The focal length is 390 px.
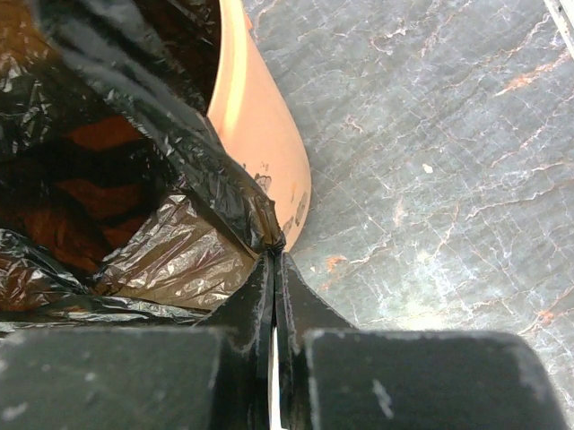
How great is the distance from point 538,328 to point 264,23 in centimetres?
41.2

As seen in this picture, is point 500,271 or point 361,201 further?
point 361,201

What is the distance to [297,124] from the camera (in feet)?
1.35

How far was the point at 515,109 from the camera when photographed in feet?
1.17

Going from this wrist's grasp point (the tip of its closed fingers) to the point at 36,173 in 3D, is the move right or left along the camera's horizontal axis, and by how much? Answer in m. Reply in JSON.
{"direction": "left", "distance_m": 0.182}

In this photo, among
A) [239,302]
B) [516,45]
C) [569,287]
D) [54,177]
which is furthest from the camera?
[516,45]

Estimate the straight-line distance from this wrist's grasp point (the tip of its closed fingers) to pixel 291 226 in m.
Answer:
0.19

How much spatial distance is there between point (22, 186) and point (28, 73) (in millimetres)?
79

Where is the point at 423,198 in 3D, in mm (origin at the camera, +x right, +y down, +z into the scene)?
(128, -15, 364)

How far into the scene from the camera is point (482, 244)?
0.34 meters

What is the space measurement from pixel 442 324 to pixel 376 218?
11.1 cm

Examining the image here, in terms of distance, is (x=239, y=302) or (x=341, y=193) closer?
(x=239, y=302)

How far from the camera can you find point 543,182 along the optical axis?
34.0cm

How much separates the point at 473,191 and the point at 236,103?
0.27 meters

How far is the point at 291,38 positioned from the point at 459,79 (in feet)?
0.60

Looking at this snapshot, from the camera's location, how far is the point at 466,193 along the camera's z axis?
0.35 meters

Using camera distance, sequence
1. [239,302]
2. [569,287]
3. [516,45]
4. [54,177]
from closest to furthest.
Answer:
[239,302] → [54,177] → [569,287] → [516,45]

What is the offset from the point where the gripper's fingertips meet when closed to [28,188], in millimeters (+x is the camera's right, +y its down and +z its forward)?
(-183, -36, 125)

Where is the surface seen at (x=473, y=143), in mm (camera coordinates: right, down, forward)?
(173, -66, 361)

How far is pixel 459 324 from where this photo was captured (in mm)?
336

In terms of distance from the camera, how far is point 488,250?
1.121 ft

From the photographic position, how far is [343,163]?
0.39 meters

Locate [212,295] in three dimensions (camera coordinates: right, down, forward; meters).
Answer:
(-0.044, 0.047, 0.228)

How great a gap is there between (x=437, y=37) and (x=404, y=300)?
0.26 meters

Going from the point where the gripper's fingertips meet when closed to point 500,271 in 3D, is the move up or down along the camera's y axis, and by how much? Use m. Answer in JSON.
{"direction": "down", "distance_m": 0.032}

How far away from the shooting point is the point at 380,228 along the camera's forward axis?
1.211 feet
